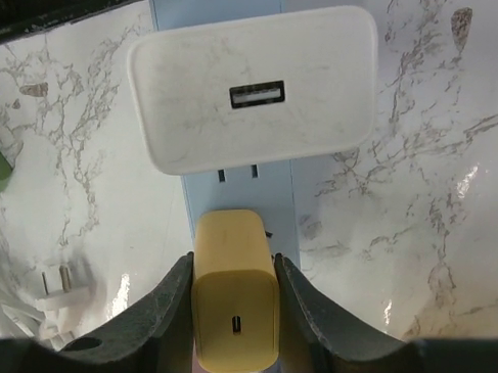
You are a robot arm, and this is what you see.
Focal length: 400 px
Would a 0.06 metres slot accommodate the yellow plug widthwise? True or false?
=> True
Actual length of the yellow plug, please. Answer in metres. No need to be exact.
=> 0.06 metres
